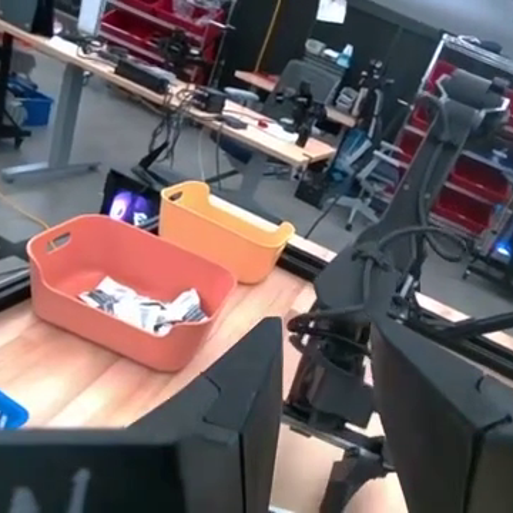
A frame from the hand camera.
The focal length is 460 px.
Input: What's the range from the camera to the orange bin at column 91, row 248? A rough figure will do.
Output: 0.56 m
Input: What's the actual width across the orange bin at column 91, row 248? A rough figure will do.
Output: 0.20 m
